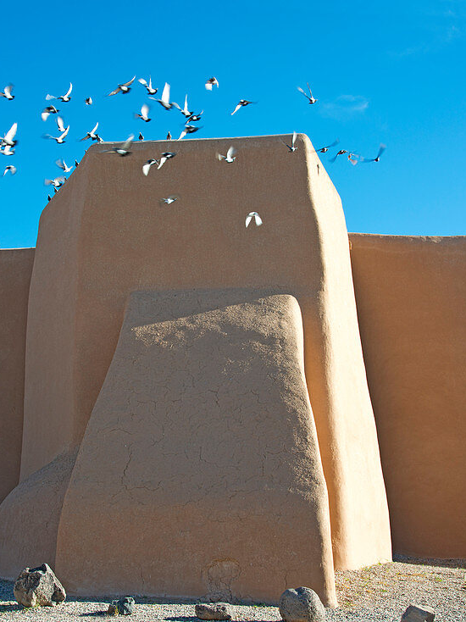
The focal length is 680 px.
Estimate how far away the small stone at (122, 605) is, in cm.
544.9
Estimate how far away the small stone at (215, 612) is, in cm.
525.4
